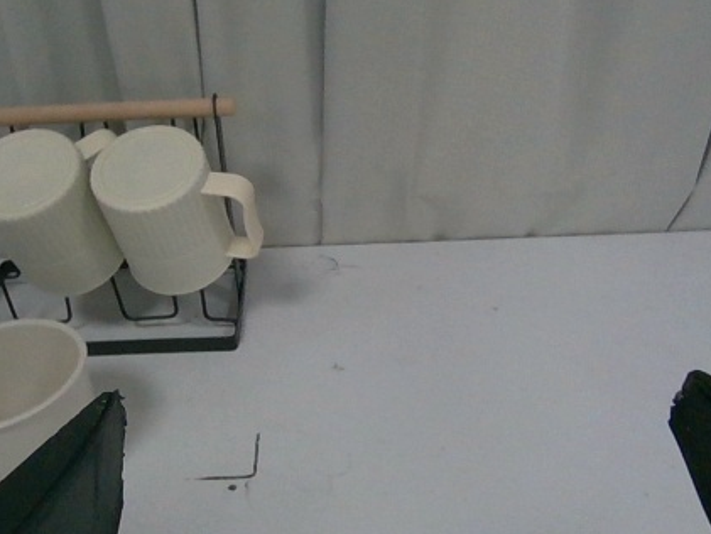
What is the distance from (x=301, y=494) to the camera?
1.338 feet

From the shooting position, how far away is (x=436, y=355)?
0.52 m

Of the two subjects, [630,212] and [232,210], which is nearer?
[232,210]

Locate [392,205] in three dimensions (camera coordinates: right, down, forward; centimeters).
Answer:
(3.4, -5.7, 62.4)

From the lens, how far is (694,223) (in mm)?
667

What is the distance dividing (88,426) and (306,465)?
1.166 feet

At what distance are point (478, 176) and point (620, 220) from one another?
156 mm

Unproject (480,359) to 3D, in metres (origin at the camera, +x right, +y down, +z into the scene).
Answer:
(0.093, 0.069, 0.516)

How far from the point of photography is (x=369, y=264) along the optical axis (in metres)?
0.62

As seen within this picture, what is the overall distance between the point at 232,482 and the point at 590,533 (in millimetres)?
210

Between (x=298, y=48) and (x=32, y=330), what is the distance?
0.938ft

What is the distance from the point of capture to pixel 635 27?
1.731 ft

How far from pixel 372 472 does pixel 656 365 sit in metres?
0.24

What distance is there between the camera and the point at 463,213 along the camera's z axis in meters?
0.64

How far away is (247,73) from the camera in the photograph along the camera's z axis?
0.53 metres

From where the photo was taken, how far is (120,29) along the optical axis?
0.49 metres

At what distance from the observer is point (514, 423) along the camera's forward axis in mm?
461

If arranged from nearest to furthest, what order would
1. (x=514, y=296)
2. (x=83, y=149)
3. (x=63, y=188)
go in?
(x=63, y=188), (x=83, y=149), (x=514, y=296)

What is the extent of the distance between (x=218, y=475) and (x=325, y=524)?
0.249 feet

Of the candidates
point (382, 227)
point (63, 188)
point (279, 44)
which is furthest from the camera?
point (382, 227)

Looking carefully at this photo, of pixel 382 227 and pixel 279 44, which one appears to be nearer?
pixel 279 44

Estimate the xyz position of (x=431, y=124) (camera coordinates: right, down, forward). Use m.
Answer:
(0.063, -0.120, 0.567)

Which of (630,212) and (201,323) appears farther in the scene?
(630,212)
